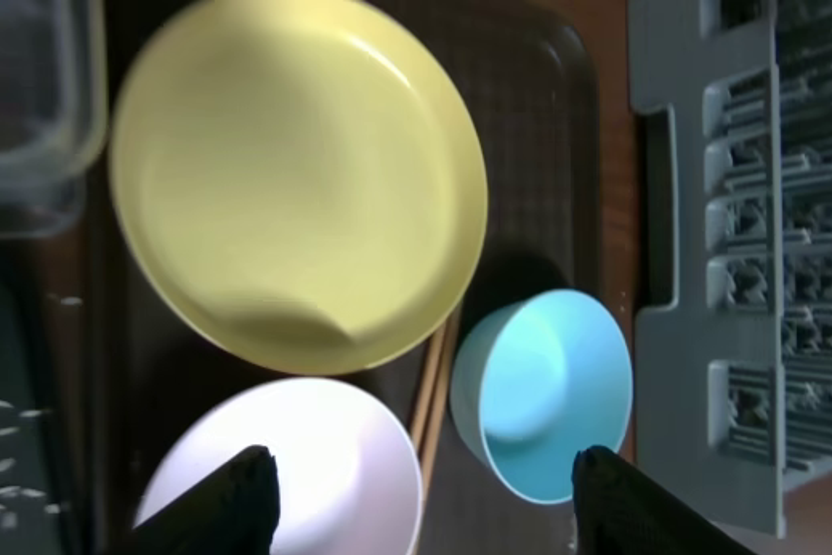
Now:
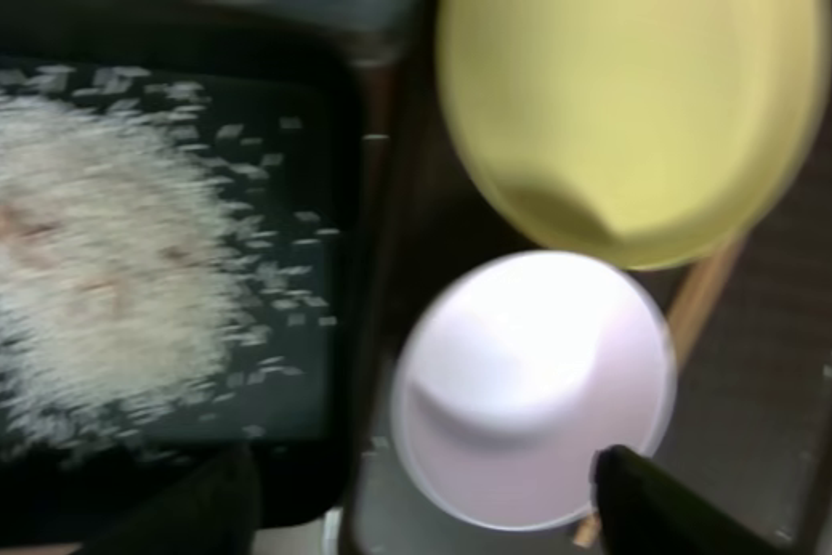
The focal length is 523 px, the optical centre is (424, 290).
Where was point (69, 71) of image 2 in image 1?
out of view
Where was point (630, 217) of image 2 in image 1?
[361, 317]
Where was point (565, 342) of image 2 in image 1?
[326, 451]
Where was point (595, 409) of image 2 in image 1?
[368, 508]
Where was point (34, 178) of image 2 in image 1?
out of view
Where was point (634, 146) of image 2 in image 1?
[348, 254]
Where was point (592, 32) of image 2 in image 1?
[281, 162]
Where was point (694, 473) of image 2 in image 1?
[486, 527]
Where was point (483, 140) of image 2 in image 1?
[191, 282]
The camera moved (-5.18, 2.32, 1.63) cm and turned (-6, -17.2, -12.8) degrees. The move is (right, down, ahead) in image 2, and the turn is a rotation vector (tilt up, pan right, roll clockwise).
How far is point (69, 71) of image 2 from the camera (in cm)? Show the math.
In image 1: out of view, so can't triangulate
Depth by eye ≈ 19.8 cm
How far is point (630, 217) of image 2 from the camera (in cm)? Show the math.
In image 1: (361, 317)
Lens distortion: small
With the camera's turn undone = (361, 317) rotated by (6, 17.2, 12.8) degrees = (520, 265)
Disparity in x = 520 - 630 = -110 px
Pixels from centre = 520 - 424 = 96 px
Depth = (focal length * move right - pixels from centre * move ahead) / disparity = (523 * (-5.18) - 96 * 1.63) / (-110) = (-2709.14 - 156.48) / (-110) = -2865.62 / (-110) = 26.1 cm
